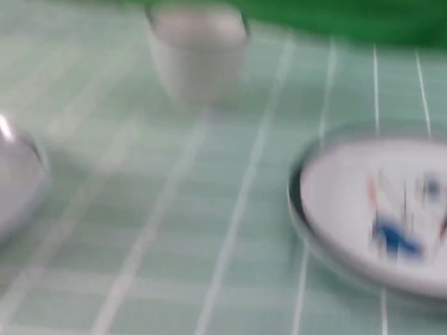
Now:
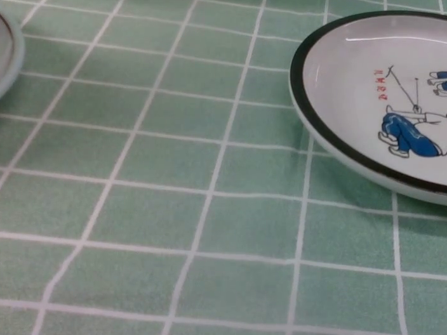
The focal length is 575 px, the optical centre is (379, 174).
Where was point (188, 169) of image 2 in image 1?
[193, 273]
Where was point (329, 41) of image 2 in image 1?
[324, 154]
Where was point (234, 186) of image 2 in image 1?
[234, 290]
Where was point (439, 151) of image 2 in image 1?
[424, 255]
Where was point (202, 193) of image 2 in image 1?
[204, 297]
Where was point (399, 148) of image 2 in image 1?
[387, 252]
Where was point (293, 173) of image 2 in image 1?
[288, 279]
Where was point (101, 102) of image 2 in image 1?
[115, 211]
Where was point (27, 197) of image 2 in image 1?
[44, 301]
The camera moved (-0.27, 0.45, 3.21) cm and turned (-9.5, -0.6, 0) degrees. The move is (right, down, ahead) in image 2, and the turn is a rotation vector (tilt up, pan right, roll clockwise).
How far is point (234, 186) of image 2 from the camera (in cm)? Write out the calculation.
Same point in image 1: (234, 290)
Lens distortion: small
Corrected for the turn = (234, 290) rotated by (9.5, 0.6, 0) degrees = (243, 193)
Disparity in x = 243 - 234 = 9 px, too small to triangulate
Depth by eye ~ 30.1 cm
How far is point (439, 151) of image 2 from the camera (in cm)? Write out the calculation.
Same point in image 1: (424, 255)
Lens distortion: small
Corrected for the turn = (424, 255) rotated by (9.5, 0.6, 0) degrees = (430, 159)
Disparity in x = 430 - 439 = -9 px, too small to triangulate
Depth by eye ~ 34.1 cm
